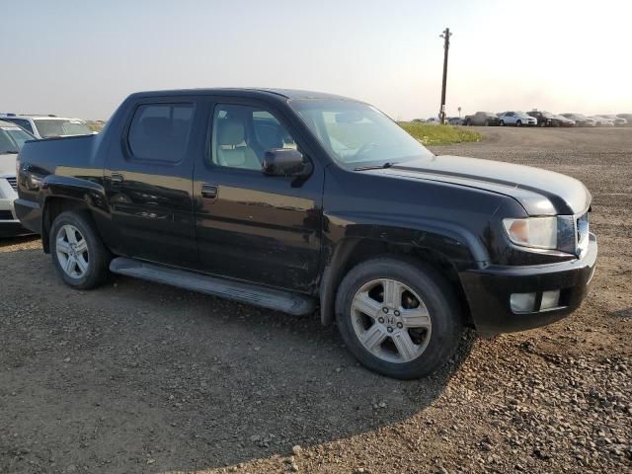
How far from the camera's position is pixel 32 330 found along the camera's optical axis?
14.6 ft

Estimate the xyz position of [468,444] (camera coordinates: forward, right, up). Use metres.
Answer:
(2.92, 0.80, -1.09)

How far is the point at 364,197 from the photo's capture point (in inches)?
141

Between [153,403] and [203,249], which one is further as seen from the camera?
[203,249]

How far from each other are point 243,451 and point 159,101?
3136 mm

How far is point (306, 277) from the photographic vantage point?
3941mm

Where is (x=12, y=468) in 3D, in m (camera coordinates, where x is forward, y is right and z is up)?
(2.76, -1.51, -1.15)

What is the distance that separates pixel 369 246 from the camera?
3740 mm

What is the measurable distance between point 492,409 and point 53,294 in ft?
13.4

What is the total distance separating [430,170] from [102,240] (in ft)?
10.3

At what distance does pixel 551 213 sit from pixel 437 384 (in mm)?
1273

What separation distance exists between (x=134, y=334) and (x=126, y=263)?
87 cm

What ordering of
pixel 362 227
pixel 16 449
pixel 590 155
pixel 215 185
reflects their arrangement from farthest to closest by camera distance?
pixel 590 155 > pixel 215 185 > pixel 362 227 > pixel 16 449

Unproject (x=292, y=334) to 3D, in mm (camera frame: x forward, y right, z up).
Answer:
(4352, -182, -761)

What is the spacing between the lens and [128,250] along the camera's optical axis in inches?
197

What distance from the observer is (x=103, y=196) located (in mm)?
4984

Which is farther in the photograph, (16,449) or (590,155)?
(590,155)

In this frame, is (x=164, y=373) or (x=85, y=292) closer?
(x=164, y=373)

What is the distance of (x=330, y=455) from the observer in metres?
2.87

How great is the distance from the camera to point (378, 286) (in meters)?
3.69

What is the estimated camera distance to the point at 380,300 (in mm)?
3707

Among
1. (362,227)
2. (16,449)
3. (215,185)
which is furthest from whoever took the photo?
(215,185)

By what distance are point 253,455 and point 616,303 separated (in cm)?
349
